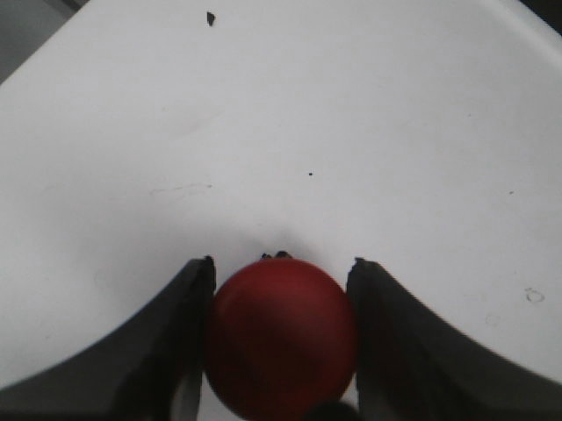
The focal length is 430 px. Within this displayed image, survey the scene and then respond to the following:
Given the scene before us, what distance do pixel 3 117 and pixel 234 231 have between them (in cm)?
10.4

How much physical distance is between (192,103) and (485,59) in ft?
0.47

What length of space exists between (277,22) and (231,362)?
0.15 m

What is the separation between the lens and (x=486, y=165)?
0.20 meters

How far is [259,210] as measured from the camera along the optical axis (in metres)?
0.18

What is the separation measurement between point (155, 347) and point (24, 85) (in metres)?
0.15

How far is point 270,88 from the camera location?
0.19m

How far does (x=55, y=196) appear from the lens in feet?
0.57

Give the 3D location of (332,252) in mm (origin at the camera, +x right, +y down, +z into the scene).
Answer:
(22, 26, 186)

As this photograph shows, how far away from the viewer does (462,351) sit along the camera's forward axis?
77 mm

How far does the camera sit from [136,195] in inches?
6.99

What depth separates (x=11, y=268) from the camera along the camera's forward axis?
16.6 cm

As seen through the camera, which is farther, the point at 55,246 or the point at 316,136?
the point at 316,136

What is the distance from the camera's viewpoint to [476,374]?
0.07 metres

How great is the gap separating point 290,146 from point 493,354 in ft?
0.42

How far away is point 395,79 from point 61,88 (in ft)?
0.48

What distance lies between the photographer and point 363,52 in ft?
0.67

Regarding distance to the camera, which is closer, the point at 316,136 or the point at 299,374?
the point at 299,374

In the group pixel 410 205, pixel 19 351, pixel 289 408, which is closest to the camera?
pixel 289 408

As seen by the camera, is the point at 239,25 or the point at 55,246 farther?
the point at 239,25

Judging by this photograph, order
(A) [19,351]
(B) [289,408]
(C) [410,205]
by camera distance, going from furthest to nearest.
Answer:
(C) [410,205], (A) [19,351], (B) [289,408]

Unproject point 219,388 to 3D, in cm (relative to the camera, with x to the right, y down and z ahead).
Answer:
(-1.5, 4.8, 10.5)

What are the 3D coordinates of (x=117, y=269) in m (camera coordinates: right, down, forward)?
(-0.065, 0.031, 0.172)
